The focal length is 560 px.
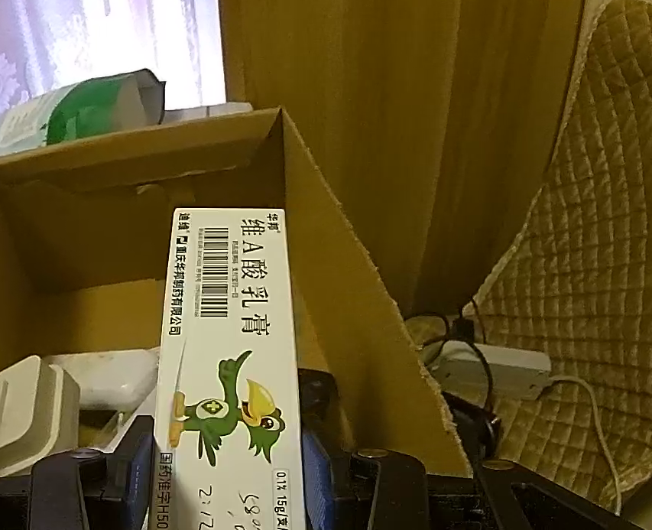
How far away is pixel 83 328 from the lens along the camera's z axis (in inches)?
15.34

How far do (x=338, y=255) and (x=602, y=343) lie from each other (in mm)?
482

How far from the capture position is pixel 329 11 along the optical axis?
632 millimetres

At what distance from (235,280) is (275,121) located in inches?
9.62

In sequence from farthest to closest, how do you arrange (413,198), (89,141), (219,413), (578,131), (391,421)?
(413,198) → (578,131) → (89,141) → (391,421) → (219,413)

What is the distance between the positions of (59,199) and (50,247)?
0.044 meters

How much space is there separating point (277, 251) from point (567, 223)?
0.646 meters

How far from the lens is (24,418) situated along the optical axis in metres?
0.217

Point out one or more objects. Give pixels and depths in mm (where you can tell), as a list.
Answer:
- long white ointment box [229,375]: 136 mm
- power strip [497,362]: 722 mm
- open cardboard box [306,191]

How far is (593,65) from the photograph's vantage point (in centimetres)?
62.0

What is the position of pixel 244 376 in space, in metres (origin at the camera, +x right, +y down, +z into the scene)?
(-0.020, 0.027, 0.137)

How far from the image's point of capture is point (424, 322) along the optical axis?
849mm

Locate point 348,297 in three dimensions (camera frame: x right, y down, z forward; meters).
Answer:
(0.012, 0.017, 0.298)

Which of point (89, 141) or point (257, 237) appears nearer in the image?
point (257, 237)

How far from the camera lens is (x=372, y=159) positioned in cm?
78.4

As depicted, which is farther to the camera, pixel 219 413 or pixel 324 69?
pixel 324 69

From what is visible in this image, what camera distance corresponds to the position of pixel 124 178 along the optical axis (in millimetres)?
369

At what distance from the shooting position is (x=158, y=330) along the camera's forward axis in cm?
39.5
